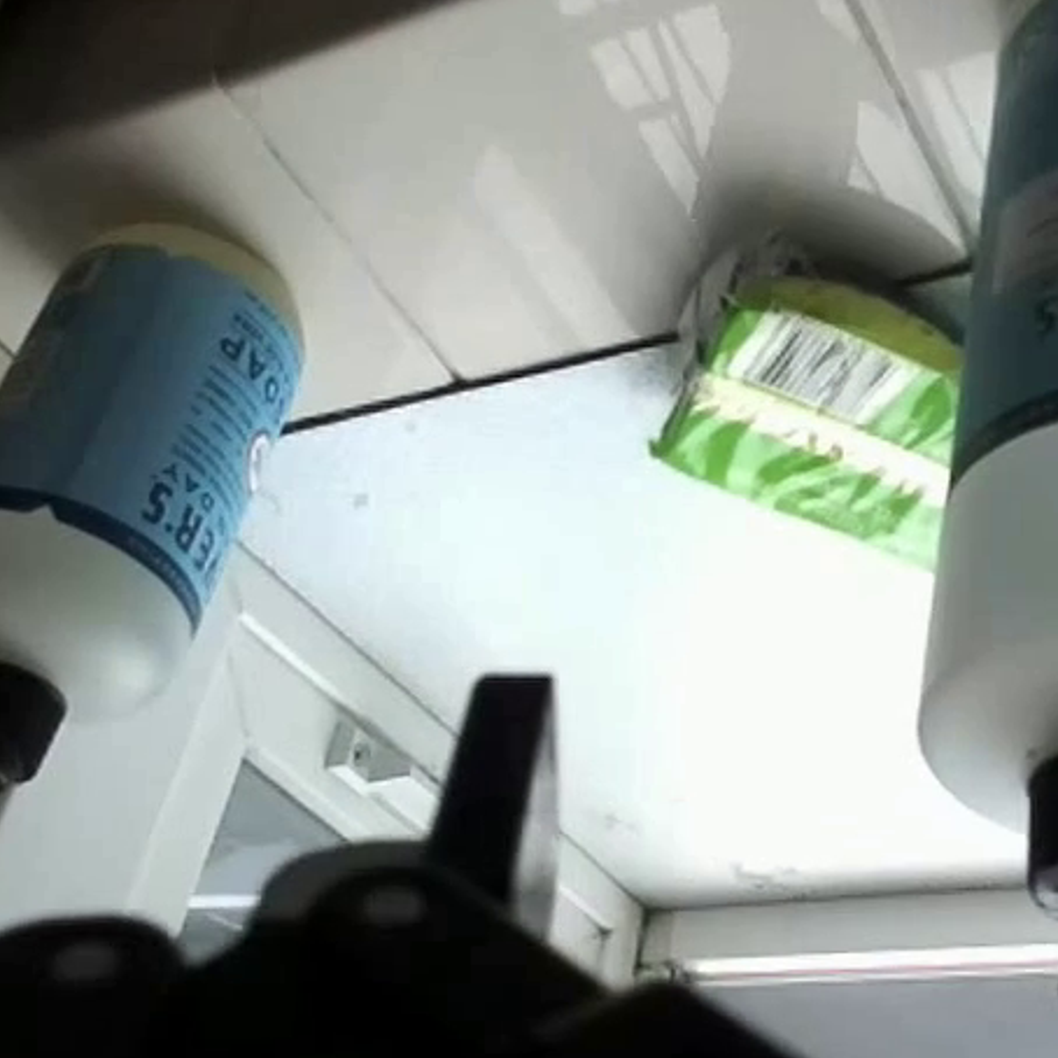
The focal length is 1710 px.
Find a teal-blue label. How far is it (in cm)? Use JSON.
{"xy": [127, 429], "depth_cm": 40.1}
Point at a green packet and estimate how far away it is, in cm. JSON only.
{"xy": [812, 422], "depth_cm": 42.7}
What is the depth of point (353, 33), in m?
0.387
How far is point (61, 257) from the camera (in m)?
0.461
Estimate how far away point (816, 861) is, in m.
0.678
